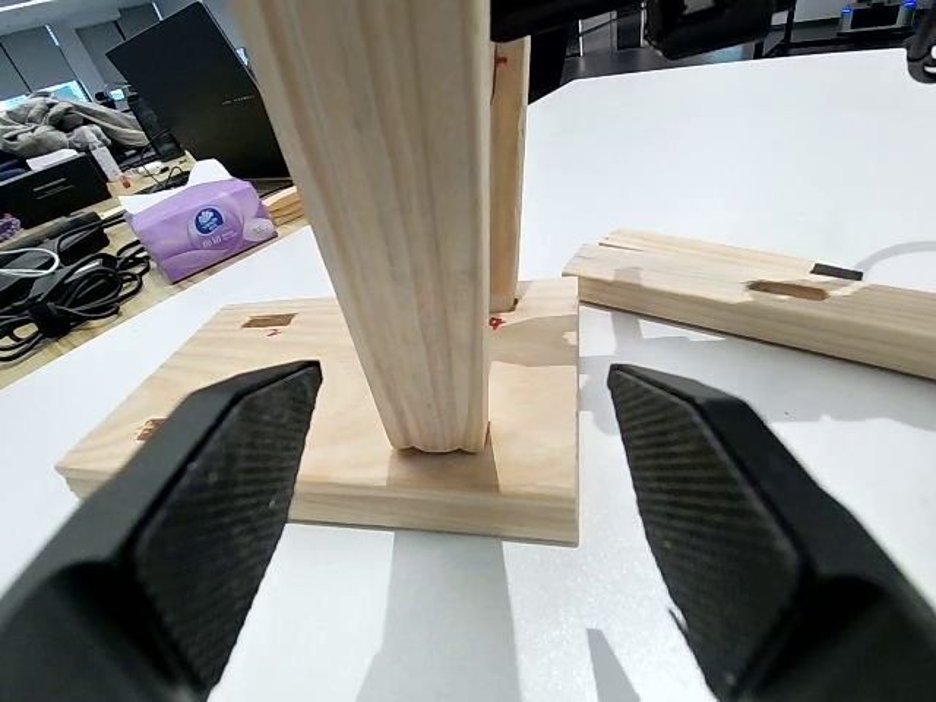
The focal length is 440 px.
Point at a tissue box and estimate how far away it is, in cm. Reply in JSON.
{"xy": [202, 225], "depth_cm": 44.6}
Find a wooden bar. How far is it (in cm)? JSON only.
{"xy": [375, 87], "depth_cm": 6.7}
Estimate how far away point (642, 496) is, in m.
0.086
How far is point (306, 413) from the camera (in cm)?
9.3
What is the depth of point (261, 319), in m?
0.248
